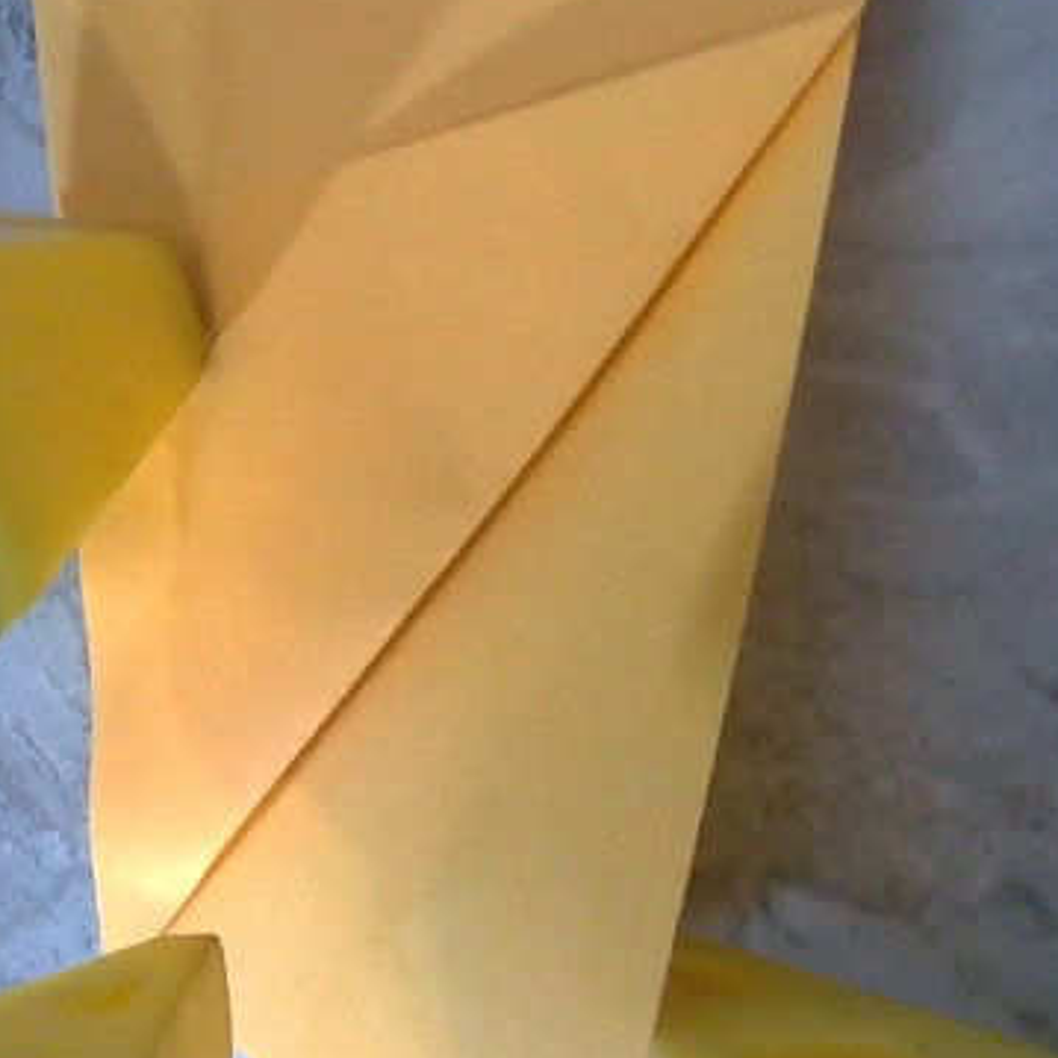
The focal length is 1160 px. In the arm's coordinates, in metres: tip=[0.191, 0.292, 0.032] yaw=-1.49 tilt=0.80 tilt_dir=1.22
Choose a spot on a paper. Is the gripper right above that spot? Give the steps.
Paper: at (478, 119)
Spot straight below the gripper: (500, 931)
Offset right in the picture ≈ -0.002 m
Offset up in the picture ≈ 0.070 m
Picture right, in the arm's axes = (cos(yaw), sin(yaw)) = (cos(-1.49), sin(-1.49)) = (0.081, -0.997)
Picture up, in the arm's axes = (-sin(yaw), cos(yaw)) = (0.997, 0.081)
Move = offset right × picture right + offset up × picture up = -0.002 × (0.081, -0.997) + 0.070 × (0.997, 0.081) = (0.070, 0.008) m
Target = tip + move = (0.191, 0.292) + (0.070, 0.008) = (0.261, 0.300) m
Distance to move = √(0.070² + 0.008²) = 0.070 m
Lined up (within 0.02 m)? 0.070 ≥ 0.02, so no
